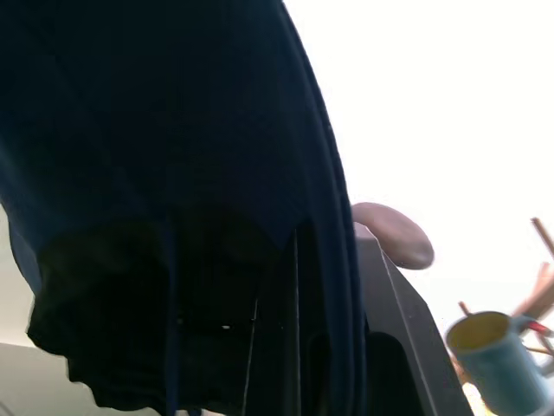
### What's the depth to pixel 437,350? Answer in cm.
about 6.3 cm

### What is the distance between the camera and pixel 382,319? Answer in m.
about 0.065 m

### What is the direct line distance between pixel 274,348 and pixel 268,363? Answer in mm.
about 3 mm

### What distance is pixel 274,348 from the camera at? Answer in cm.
about 6.1 cm

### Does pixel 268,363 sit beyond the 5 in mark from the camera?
no

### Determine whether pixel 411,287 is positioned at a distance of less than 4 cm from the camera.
no

